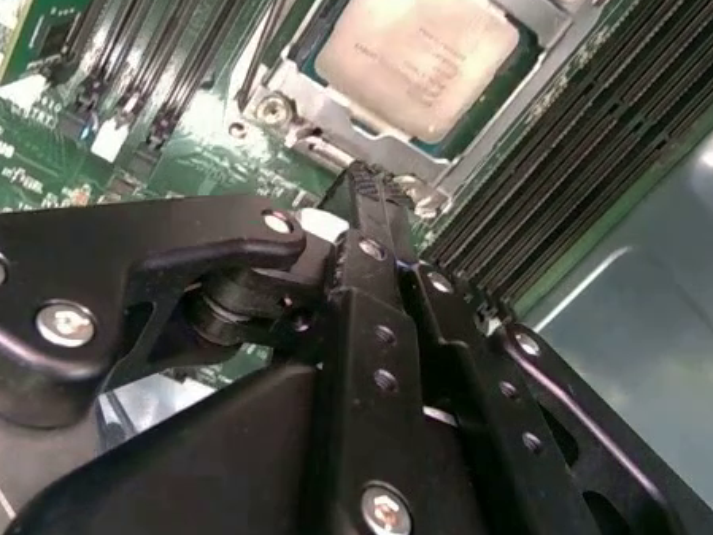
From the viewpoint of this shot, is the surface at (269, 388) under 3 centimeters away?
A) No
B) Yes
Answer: A
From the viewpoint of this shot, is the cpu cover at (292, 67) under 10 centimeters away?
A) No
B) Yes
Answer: A
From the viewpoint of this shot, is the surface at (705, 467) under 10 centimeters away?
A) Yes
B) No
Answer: B
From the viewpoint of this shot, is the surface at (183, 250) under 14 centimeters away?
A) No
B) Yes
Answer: B
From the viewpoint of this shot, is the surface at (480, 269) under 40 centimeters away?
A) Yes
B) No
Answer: A
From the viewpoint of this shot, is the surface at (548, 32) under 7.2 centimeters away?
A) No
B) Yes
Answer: A
